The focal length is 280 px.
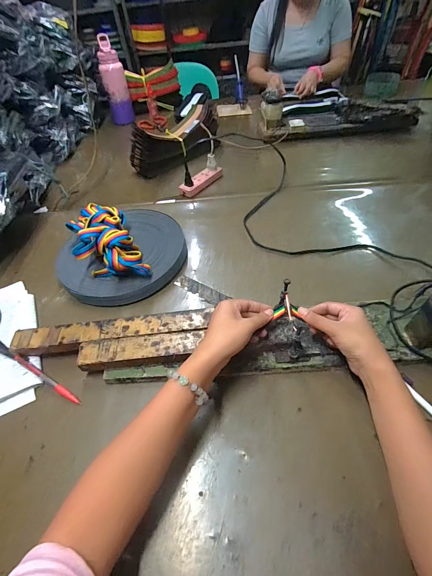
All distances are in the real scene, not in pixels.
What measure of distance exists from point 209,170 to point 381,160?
56.2 centimetres

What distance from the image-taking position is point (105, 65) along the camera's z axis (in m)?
1.033

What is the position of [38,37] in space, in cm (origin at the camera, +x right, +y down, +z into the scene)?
(-53.2, -75.1, 84.9)

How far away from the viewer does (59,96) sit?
0.932m

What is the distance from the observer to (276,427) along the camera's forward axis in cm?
38.0

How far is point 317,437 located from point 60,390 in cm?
36.9

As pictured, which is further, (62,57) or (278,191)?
(62,57)

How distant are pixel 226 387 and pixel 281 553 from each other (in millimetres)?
186

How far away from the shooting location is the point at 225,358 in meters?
0.347

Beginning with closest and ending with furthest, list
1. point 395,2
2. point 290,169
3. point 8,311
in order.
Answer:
point 8,311 → point 290,169 → point 395,2

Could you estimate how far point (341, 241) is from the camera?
608 millimetres

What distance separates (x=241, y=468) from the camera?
1.160ft

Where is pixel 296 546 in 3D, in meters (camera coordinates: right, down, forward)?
(0.087, 0.280, 0.307)

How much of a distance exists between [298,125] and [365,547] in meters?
1.057

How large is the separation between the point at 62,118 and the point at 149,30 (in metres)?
1.438

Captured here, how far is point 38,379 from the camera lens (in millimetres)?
435

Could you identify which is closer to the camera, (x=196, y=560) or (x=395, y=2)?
(x=196, y=560)

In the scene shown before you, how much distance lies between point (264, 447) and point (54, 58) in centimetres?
123.5

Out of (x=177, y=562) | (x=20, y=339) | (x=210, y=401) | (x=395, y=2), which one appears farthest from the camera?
(x=395, y=2)

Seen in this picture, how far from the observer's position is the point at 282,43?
131.2 cm

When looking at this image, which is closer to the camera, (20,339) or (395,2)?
(20,339)

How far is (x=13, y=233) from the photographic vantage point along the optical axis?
726 millimetres

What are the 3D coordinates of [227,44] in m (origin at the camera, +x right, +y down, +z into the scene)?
(0.074, -1.624, 1.885)
